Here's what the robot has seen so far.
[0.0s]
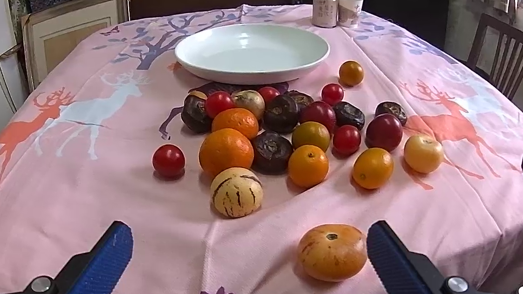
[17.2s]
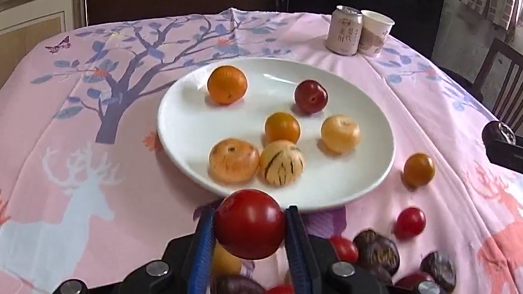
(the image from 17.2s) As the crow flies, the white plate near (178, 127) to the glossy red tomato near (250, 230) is two hundred nine millimetres.
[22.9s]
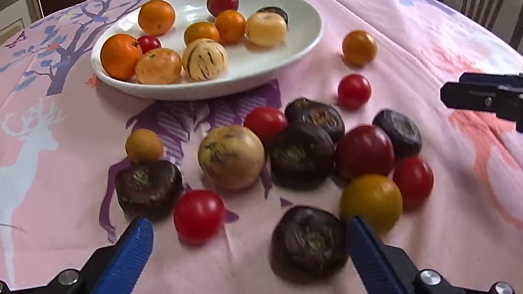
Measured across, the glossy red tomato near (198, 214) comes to thirty millimetres.
